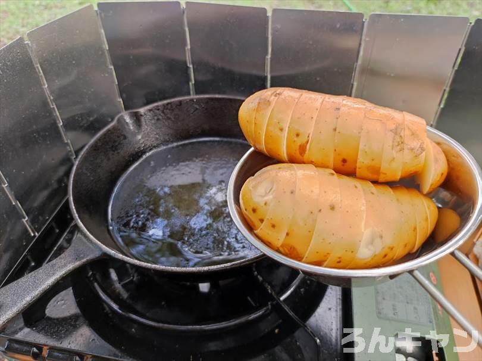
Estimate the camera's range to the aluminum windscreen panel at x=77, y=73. 53.1cm
